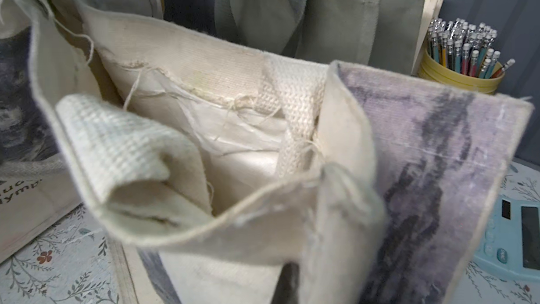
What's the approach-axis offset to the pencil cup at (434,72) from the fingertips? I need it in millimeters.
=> Approx. 354 millimeters.
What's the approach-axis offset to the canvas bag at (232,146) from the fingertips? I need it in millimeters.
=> Approx. 36 millimeters.
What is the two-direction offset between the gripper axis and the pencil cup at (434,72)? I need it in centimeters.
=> The gripper should go 18.7 centimeters to the right and 6.0 centimeters down.
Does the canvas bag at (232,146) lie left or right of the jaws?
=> The canvas bag at (232,146)? left.
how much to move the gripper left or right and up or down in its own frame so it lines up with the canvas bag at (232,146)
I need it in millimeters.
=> Aligning the claw with the canvas bag at (232,146) in the gripper's own frame takes 30 millimeters to the left and 23 millimeters up.
